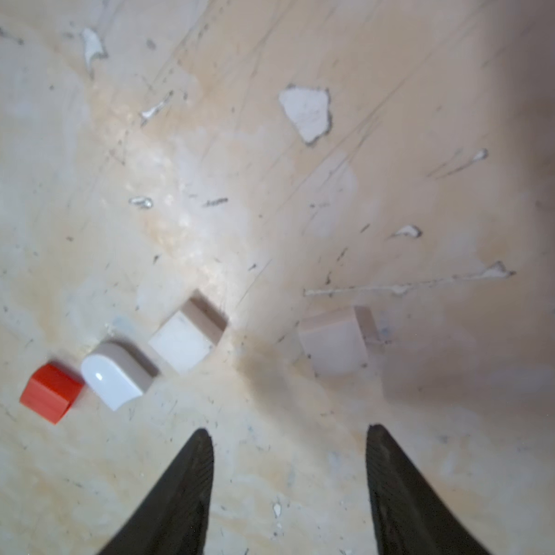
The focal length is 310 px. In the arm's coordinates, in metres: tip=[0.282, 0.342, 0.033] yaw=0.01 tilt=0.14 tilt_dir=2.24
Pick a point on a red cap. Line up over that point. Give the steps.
Red cap: pixel (50, 391)
Going straight down, the gripper lands at: (294, 400)
Offset right in the picture ≈ -0.089 m
Offset up in the picture ≈ 0.001 m
Picture right, in the arm's axes = (cos(yaw), sin(yaw)) = (cos(0.01), sin(0.01)) = (1.000, 0.010)
Picture up, in the arm's axes = (-sin(yaw), cos(yaw)) = (-0.010, 1.000)
Move = offset right * picture right + offset up * picture up = -0.089 * (1.000, 0.010) + 0.001 * (-0.010, 1.000) = (-0.089, 0.000) m
Target = tip + move = (0.282, 0.342) + (-0.089, 0.000) = (0.193, 0.342) m
Distance to move = sqrt((-0.089)^2 + 0.000^2) = 0.089 m
Lined up already (within 0.02 m)? 0.089 >= 0.02, so no
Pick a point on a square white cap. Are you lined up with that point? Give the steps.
Square white cap: pixel (183, 348)
Going straight down, the gripper lands at: (294, 400)
Offset right in the picture ≈ -0.035 m
Offset up in the picture ≈ 0.023 m
Picture right, in the arm's axes = (cos(yaw), sin(yaw)) = (cos(0.01), sin(0.01)) = (1.000, 0.010)
Picture up, in the arm's axes = (-sin(yaw), cos(yaw)) = (-0.010, 1.000)
Move = offset right * picture right + offset up * picture up = -0.035 * (1.000, 0.010) + 0.023 * (-0.010, 1.000) = (-0.035, 0.023) m
Target = tip + move = (0.282, 0.342) + (-0.035, 0.023) = (0.247, 0.365) m
Distance to move = sqrt((-0.035)^2 + 0.023^2) = 0.042 m
Lined up (within 0.02 m)? 0.042 >= 0.02, so no
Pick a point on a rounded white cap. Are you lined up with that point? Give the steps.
Rounded white cap: pixel (114, 379)
Going straight down, the gripper lands at: (294, 400)
Offset right in the picture ≈ -0.062 m
Offset up in the picture ≈ 0.009 m
Picture right, in the arm's axes = (cos(yaw), sin(yaw)) = (cos(0.01), sin(0.01)) = (1.000, 0.010)
Picture up, in the arm's axes = (-sin(yaw), cos(yaw)) = (-0.010, 1.000)
Move = offset right * picture right + offset up * picture up = -0.062 * (1.000, 0.010) + 0.009 * (-0.010, 1.000) = (-0.062, 0.008) m
Target = tip + move = (0.282, 0.342) + (-0.062, 0.008) = (0.220, 0.350) m
Distance to move = sqrt((-0.062)^2 + 0.008^2) = 0.063 m
Lined up (within 0.02 m)? 0.063 >= 0.02, so no
